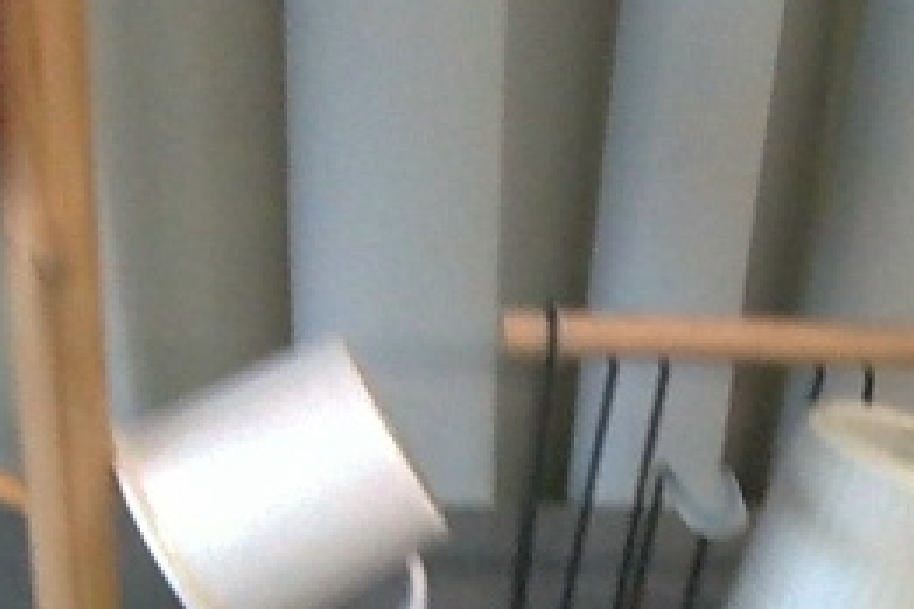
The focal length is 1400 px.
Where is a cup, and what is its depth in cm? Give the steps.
Pixel: (278, 502)
Opposite edges: (176, 589), (410, 463)
Span in the image = √((410 - 176)² + (589 - 463)²) = 266 px
Real span ≈ 6.8 cm
Distance from the camera = focal length · real span / span in the image = 1400 · 6.8 / 266 = 35.8 cm
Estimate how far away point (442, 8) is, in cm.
52.2
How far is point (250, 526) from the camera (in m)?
0.361
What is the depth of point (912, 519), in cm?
38.9
